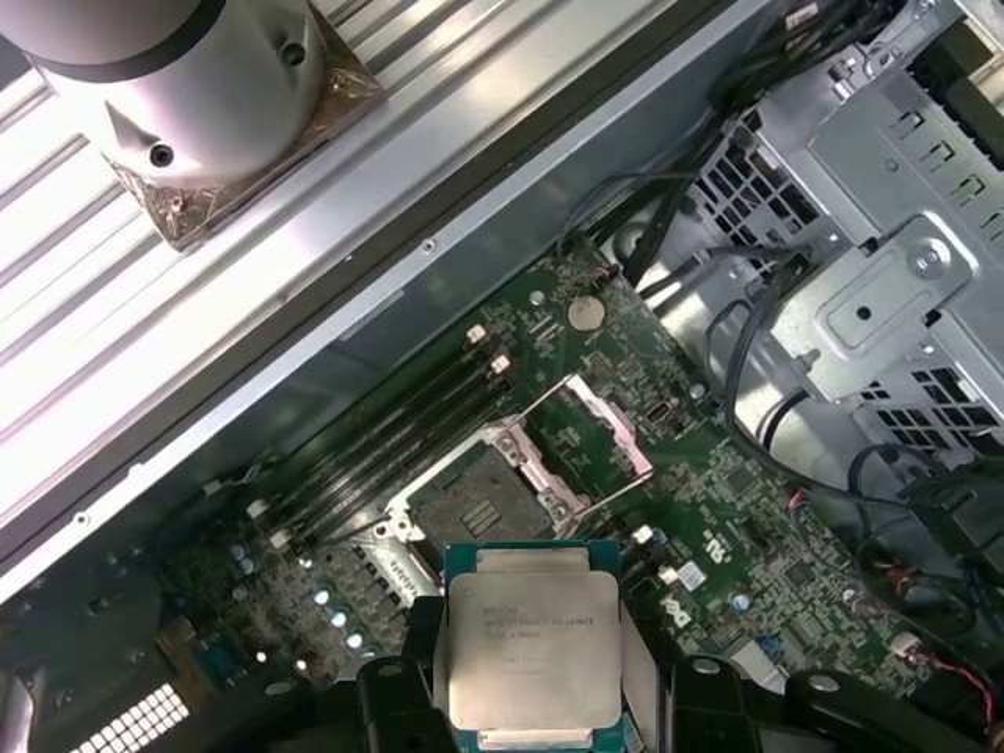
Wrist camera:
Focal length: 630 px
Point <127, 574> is 7 cm above the work surface.
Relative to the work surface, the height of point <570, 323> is 2 cm.
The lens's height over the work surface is 35 cm.
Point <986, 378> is 9 cm above the work surface.
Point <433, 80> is 0 cm above the work surface.
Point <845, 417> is 0 cm above the work surface.
